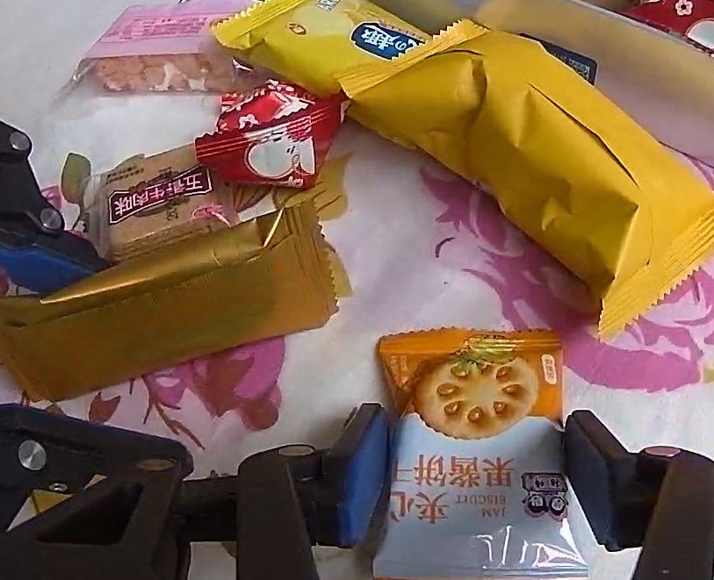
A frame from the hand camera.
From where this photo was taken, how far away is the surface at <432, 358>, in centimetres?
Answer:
about 16.0 cm
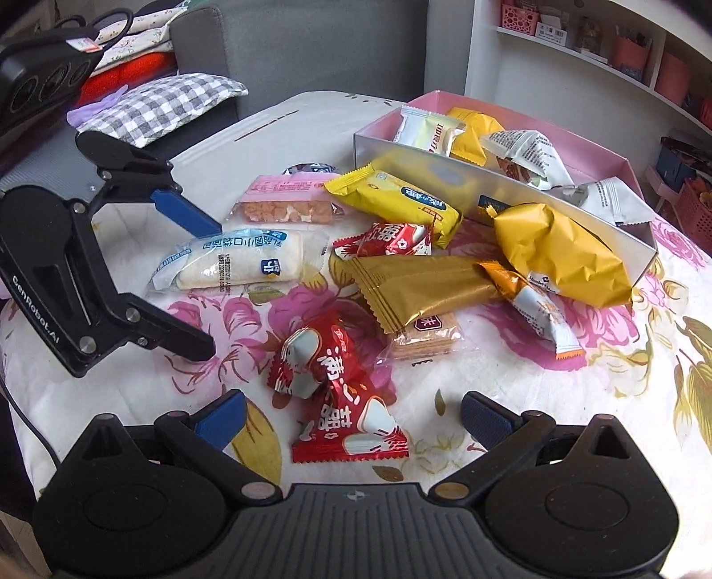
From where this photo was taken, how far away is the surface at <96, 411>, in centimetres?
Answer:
about 14.7 cm
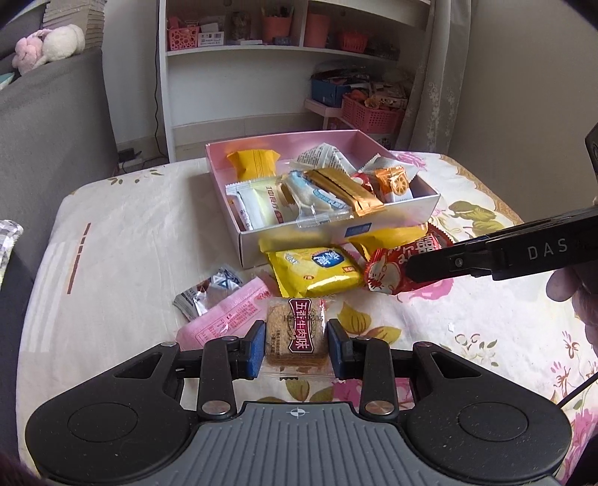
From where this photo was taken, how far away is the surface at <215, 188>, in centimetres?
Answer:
about 32.5 cm
